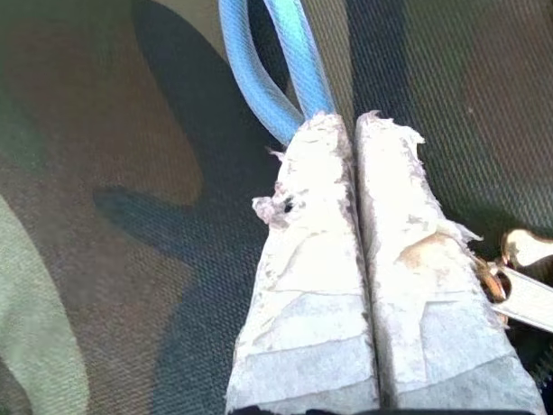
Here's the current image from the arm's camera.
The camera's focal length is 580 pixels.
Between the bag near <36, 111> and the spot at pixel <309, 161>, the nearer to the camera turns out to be the spot at pixel <309, 161>.
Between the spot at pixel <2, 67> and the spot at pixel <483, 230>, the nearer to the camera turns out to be the spot at pixel <483, 230>.
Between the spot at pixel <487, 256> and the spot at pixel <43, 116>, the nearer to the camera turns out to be the spot at pixel <487, 256>.
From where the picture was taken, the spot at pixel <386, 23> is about one hundred forty-nine millimetres away.
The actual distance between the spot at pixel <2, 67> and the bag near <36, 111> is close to twenty-seven millimetres.
